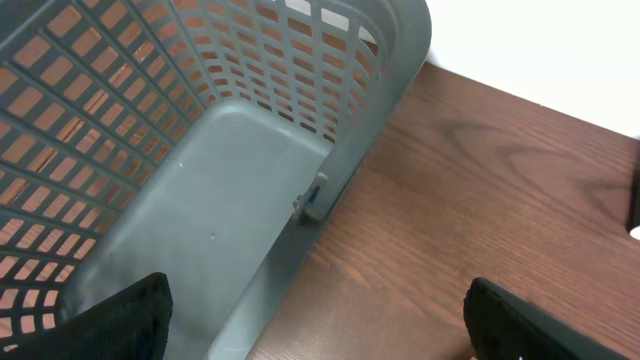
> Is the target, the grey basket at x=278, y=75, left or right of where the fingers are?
left
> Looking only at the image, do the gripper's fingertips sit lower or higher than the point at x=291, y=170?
lower
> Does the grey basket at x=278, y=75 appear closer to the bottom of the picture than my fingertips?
no
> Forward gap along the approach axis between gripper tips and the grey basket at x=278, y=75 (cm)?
30.4
